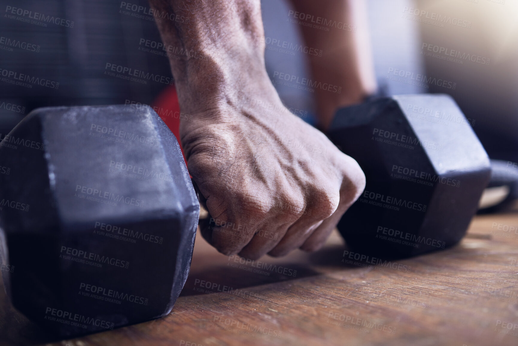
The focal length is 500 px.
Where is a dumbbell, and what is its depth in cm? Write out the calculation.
Position in the image: (410, 173)
Opposite edges: (410, 255), (411, 96)
Span in the image = sqrt((411 - 410)^2 + (255 - 96)^2) = 159 px
Real span ≈ 14.5 cm
Distance = focal length * real span / span in the image = 500 * 14.5 / 159 = 45.6 cm
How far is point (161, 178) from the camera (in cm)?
31.9
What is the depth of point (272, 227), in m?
0.395
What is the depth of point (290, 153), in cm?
39.8
